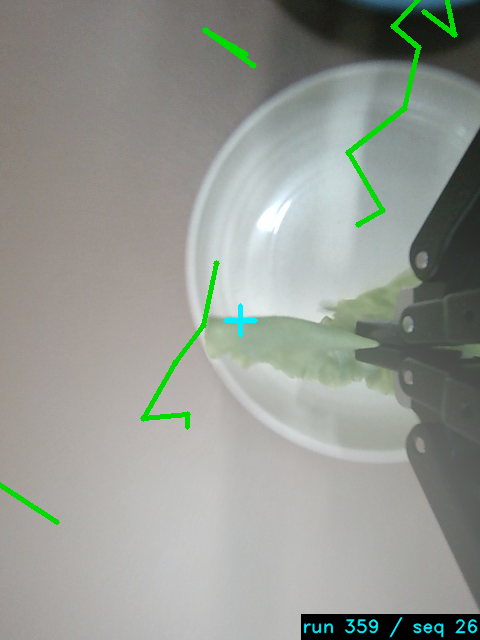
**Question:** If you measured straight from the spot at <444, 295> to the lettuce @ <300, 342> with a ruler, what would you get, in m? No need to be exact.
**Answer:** They're about 0.06 m apart.

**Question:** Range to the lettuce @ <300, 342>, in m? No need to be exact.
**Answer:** It's roughly 0.15 m from the lens.

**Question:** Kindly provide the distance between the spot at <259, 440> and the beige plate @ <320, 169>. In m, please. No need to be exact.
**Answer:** Around 0.16 m, point to point.

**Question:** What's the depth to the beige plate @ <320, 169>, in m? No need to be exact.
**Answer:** 0.21 m.

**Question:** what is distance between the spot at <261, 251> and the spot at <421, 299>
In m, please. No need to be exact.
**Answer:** It comes to 0.11 m.

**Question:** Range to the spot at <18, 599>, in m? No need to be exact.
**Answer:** Looks like 0.23 m.

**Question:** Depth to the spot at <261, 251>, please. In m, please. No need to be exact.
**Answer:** The spot at <261, 251> sits about 0.21 m away.

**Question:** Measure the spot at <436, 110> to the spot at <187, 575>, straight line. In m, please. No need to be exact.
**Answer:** Roughly 0.30 m in a straight line.

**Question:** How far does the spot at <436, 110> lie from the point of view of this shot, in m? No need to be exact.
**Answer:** I'd say 0.20 m.

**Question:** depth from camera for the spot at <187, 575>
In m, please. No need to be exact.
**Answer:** 0.23 m or so.

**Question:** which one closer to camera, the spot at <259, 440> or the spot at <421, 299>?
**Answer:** It's the spot at <421, 299>.

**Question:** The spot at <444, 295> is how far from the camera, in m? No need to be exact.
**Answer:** Maybe 0.10 m.

